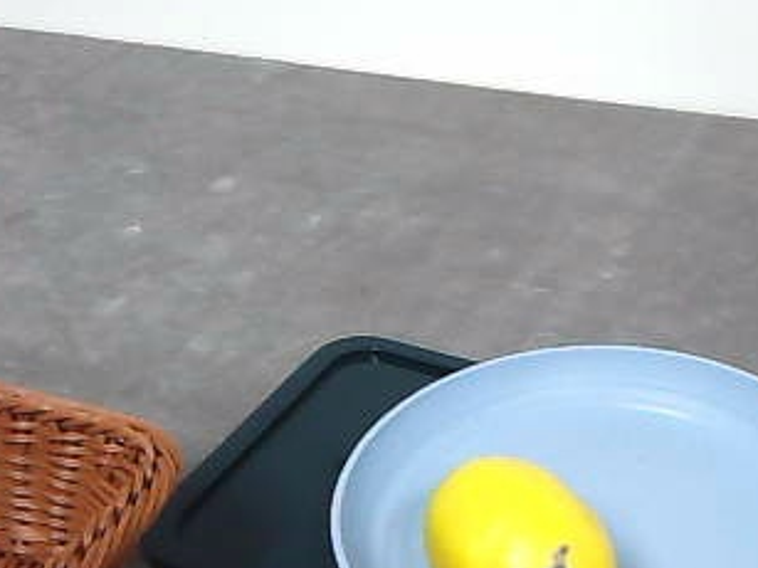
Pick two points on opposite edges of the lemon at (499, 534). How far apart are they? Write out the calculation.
Actual size ≈ 5.9 cm
Opposite edges: (425, 540), (602, 528)
Size in the image = √((602 - 425)² + (540 - 528)²) = 177 px
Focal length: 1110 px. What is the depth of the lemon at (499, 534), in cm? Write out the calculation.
Depth = focal length × actual size / size in the image = 1110 × 5.9 / 177 = 37.0 cm
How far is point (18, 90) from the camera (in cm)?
83.8
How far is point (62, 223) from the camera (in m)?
0.662
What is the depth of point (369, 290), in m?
0.593
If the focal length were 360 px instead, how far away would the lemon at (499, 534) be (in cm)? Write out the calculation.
Depth = focal length × actual size / size in the image = 360 × 5.9 / 177 = 12.0 cm
